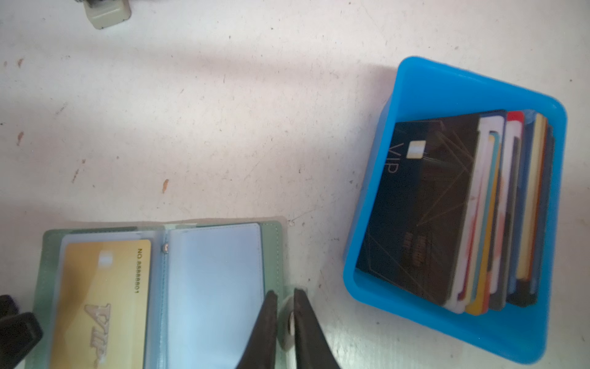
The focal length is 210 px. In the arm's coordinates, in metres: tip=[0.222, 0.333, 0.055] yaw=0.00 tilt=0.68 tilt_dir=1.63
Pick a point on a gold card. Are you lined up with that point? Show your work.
Gold card: pixel (99, 335)
Where the gripper would land if it went straight down: (283, 280)
Error right in the picture ≈ -0.109 m
Error up in the picture ≈ -0.027 m
Picture right, in the arm's axes = (cos(yaw), sin(yaw)) = (cos(0.00), sin(0.00)) = (1.000, 0.000)
Picture up, in the arm's axes = (-sin(yaw), cos(yaw)) = (0.000, 1.000)
Move = error right × picture right + error up × picture up = -0.109 × (1.000, 0.000) + (-0.027) × (0.000, 1.000) = (-0.109, -0.027) m
New position = tip + move = (0.222, 0.333) + (-0.109, -0.027) = (0.113, 0.306) m
Length of the move = √((-0.109)² + (-0.027)²) = 0.112 m
Lined up (within 0.02 m)? 0.112 ≥ 0.02, so no
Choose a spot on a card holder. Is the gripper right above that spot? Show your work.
Card holder: pixel (189, 247)
Where the gripper would land if it went straight down: (283, 280)
Error right in the picture ≈ -0.061 m
Error up in the picture ≈ 0.020 m
Picture right, in the arm's axes = (cos(yaw), sin(yaw)) = (cos(0.00), sin(0.00)) = (1.000, 0.000)
Picture up, in the arm's axes = (-sin(yaw), cos(yaw)) = (0.000, 1.000)
Move = error right × picture right + error up × picture up = -0.061 × (1.000, 0.000) + 0.020 × (0.000, 1.000) = (-0.061, 0.020) m
New position = tip + move = (0.222, 0.333) + (-0.061, 0.020) = (0.161, 0.353) m
Length of the move = √((-0.061)² + 0.020²) = 0.064 m
Lined up (within 0.02 m)? 0.064 ≥ 0.02, so no
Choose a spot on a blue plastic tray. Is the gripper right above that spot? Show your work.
Blue plastic tray: pixel (437, 90)
Where the gripper would land if it went straight down: (283, 280)
Error right in the picture ≈ 0.096 m
Error up in the picture ≈ 0.108 m
Picture right, in the arm's axes = (cos(yaw), sin(yaw)) = (cos(0.00), sin(0.00)) = (1.000, 0.000)
Picture up, in the arm's axes = (-sin(yaw), cos(yaw)) = (0.000, 1.000)
Move = error right × picture right + error up × picture up = 0.096 × (1.000, 0.000) + 0.108 × (0.000, 1.000) = (0.096, 0.108) m
New position = tip + move = (0.222, 0.333) + (0.096, 0.108) = (0.318, 0.441) m
Length of the move = √(0.096² + 0.108²) = 0.144 m
Lined up (within 0.02 m)? 0.144 ≥ 0.02, so no
